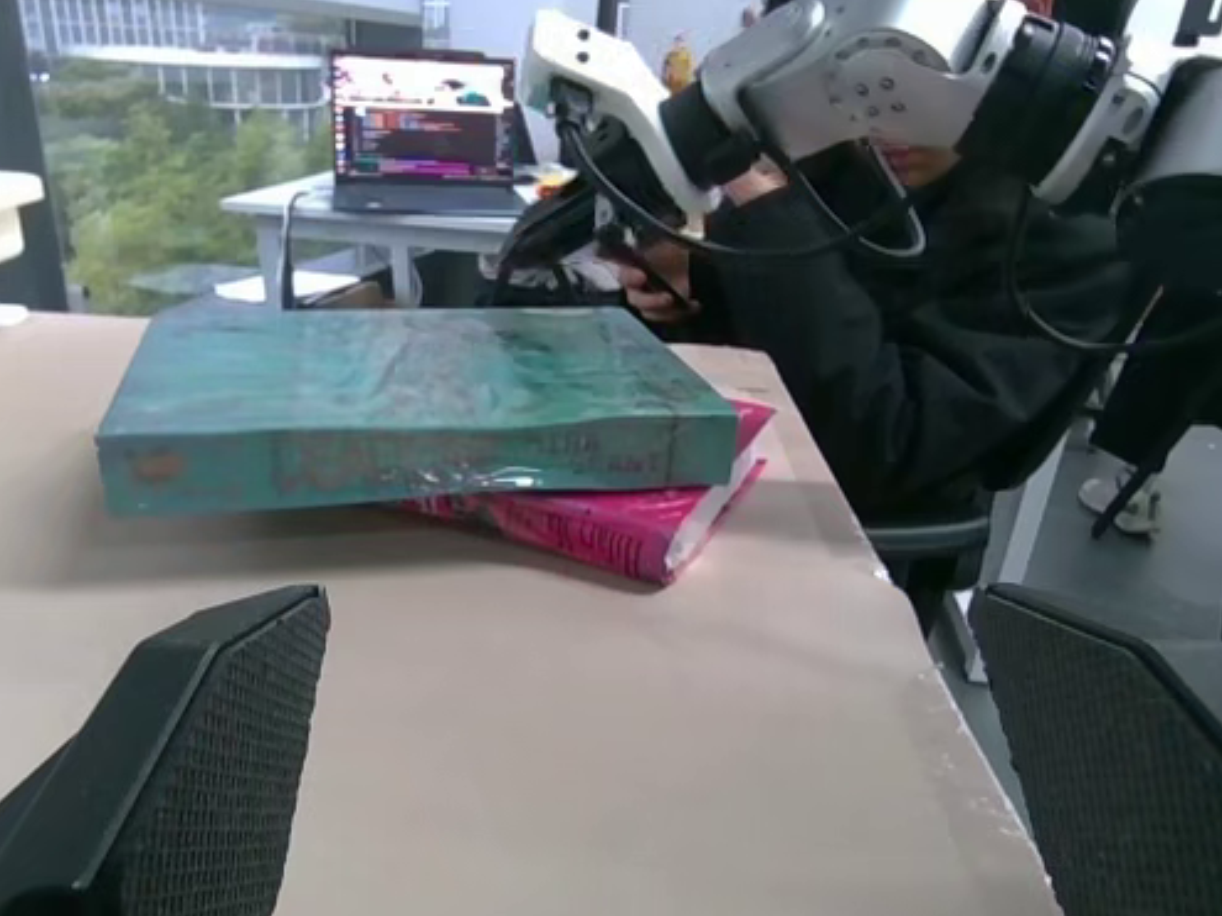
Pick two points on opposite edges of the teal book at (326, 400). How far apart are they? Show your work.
True span ≈ 24.4 cm
Endpoints: (108, 412), (704, 381)
Apparent span = sqrt((704 - 108)^2 + (412 - 381)^2) = 597 px
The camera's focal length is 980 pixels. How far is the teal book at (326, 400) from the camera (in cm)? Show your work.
Depth = focal length * true span / apparent span = 980 * 24.4 / 597 = 40.1 cm
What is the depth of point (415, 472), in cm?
37.4
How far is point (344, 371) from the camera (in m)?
0.426
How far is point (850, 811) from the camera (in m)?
0.259
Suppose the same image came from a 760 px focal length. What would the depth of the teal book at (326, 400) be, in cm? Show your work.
Depth = focal length * true span / apparent span = 760 * 24.4 / 597 = 31.1 cm
